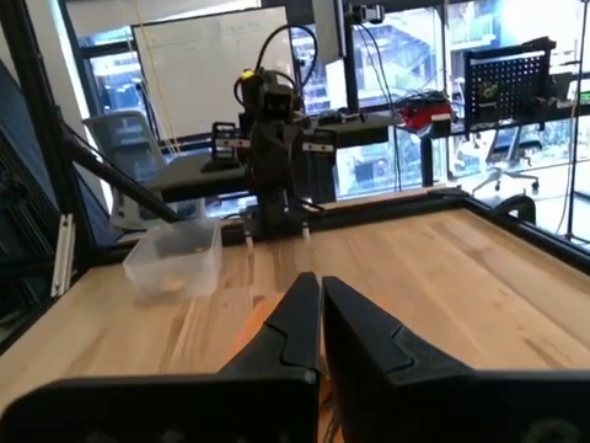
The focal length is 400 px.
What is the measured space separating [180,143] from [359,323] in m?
3.440

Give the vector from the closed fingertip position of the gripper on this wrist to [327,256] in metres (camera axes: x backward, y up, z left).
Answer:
(-0.533, -0.038, -0.043)

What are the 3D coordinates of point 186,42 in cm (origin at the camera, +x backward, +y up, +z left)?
(-309.2, 140.4, 85.6)

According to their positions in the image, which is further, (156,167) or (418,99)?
(418,99)

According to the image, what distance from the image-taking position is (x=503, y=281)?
1.626ft

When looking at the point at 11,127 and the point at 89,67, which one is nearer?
the point at 11,127

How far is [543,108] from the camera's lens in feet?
7.268

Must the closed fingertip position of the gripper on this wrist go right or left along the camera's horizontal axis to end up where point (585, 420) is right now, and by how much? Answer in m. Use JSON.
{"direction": "right", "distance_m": 0.018}

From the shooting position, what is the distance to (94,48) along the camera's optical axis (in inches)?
132.91

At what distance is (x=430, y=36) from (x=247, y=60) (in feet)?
5.415

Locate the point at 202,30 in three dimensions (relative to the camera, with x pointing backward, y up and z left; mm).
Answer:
(-3083, 1497, 728)

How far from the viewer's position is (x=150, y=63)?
122.14 inches

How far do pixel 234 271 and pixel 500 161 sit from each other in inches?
134.29

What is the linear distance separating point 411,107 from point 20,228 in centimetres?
278.0

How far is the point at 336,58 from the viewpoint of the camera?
1.244 meters

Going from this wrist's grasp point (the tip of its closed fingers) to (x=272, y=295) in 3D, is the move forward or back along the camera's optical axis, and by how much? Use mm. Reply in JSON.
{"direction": "forward", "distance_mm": 432}

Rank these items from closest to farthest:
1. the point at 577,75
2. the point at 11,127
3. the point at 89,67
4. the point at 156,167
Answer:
the point at 156,167
the point at 577,75
the point at 11,127
the point at 89,67

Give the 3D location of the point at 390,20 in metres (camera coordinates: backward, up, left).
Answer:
(-3.463, 1.758, -0.831)

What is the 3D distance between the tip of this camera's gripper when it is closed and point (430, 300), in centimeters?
40.4

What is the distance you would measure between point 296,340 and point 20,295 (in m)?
3.173

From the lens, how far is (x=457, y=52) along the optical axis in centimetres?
355.6

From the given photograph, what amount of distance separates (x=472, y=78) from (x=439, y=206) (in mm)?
1739

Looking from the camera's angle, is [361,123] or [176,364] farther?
[361,123]

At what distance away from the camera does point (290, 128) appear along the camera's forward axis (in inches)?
22.27

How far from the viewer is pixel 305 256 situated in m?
0.655

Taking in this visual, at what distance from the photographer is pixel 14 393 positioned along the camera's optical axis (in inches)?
16.22

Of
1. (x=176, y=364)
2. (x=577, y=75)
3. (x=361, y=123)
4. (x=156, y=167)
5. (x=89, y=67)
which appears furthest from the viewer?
(x=89, y=67)
